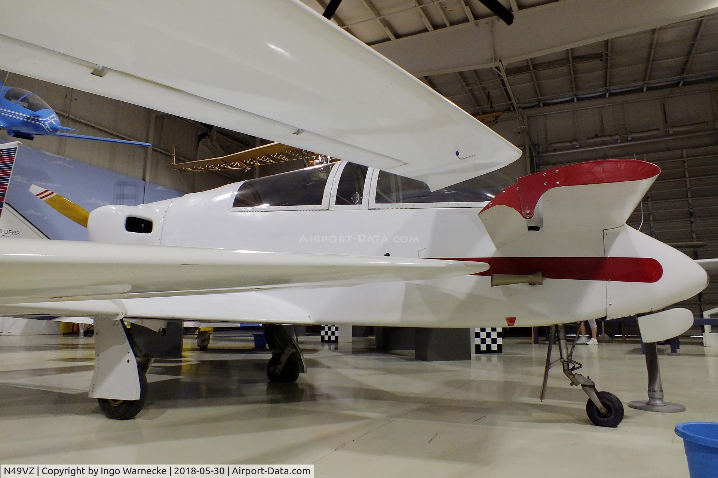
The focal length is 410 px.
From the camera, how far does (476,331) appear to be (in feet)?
29.1

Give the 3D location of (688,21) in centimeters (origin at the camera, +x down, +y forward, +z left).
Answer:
(-553, 1032, -839)

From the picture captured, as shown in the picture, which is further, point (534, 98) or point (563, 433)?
point (534, 98)

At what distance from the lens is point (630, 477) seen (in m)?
1.87

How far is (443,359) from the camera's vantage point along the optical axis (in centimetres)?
720

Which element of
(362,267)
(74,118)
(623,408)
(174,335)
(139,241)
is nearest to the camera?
(362,267)

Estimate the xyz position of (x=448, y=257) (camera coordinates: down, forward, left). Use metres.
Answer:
(0.14, 3.03, -0.67)

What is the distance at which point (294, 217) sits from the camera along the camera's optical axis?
3508mm

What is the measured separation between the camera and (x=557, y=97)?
1448cm

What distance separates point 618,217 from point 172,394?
394 cm

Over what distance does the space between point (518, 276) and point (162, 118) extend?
55.1 feet

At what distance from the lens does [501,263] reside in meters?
2.88

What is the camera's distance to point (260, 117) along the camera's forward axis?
2443mm

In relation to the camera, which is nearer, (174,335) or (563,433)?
(563,433)

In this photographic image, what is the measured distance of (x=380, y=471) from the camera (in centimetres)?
187

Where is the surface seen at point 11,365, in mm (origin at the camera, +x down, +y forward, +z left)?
(1809, 5781, 4948)

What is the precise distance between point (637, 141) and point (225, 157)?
1442 cm

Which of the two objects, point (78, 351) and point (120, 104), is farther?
point (120, 104)

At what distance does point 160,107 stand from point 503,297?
252cm

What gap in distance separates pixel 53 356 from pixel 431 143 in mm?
7747

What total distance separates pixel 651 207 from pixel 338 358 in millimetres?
13335

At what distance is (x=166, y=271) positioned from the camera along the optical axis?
48.3 inches

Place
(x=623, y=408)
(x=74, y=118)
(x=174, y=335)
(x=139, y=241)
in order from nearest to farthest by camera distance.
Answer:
1. (x=623, y=408)
2. (x=139, y=241)
3. (x=174, y=335)
4. (x=74, y=118)
